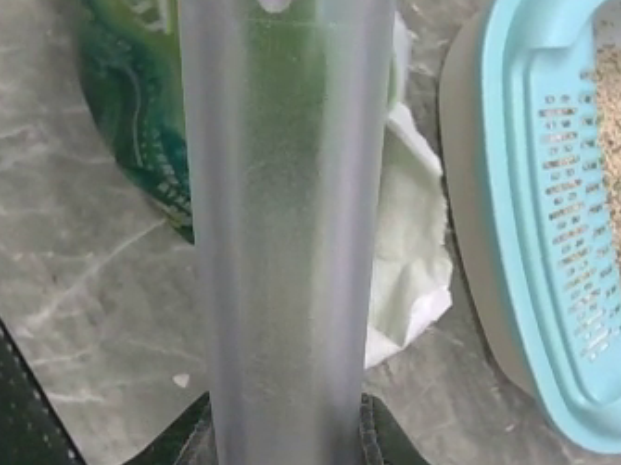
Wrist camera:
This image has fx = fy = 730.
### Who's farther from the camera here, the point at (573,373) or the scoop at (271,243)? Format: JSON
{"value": "point at (573,373)"}

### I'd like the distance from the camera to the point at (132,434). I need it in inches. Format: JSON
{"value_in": 16.9}

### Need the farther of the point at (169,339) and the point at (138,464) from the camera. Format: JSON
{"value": "point at (169,339)"}

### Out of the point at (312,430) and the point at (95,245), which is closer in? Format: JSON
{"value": "point at (312,430)"}

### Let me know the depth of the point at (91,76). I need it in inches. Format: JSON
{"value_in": 13.3}

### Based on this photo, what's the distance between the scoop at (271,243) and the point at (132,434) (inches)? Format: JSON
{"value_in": 13.5}

